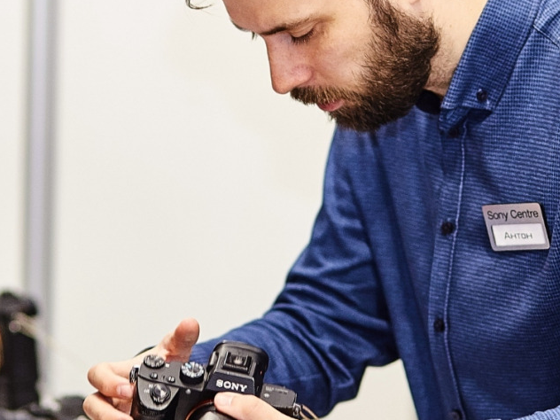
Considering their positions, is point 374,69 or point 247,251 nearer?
point 374,69

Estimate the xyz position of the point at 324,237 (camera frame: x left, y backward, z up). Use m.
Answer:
(-0.06, -1.86, -0.03)

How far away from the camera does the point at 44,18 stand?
9.35 ft

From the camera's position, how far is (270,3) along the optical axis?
1577 millimetres

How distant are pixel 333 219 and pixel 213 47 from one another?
0.97m

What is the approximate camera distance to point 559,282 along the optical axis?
1547 millimetres

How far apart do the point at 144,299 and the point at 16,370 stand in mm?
434

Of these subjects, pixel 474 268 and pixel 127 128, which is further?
pixel 127 128

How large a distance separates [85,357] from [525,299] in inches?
58.7

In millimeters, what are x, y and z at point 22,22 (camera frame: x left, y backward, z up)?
(518, -2865, 378)

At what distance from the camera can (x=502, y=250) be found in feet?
5.21

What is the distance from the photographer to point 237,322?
2.77 meters

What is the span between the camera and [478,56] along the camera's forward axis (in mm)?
1600

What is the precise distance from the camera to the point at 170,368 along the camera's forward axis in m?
1.46

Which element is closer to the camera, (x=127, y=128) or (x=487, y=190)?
(x=487, y=190)

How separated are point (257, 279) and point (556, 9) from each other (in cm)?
125

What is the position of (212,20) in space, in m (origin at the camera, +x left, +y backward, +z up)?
(0.13, -2.72, 0.36)

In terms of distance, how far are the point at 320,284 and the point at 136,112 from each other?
42.4 inches

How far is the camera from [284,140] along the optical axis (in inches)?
106

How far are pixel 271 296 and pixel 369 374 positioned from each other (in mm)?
228

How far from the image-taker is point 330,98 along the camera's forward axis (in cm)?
164
